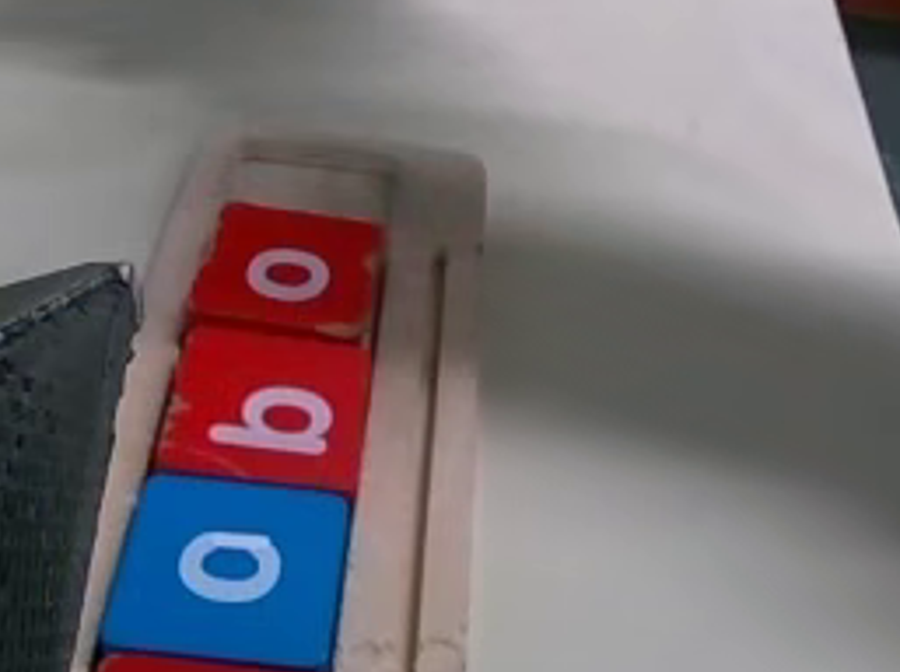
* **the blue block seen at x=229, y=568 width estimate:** 0.033 meters
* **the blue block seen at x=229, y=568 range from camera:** 0.207 meters
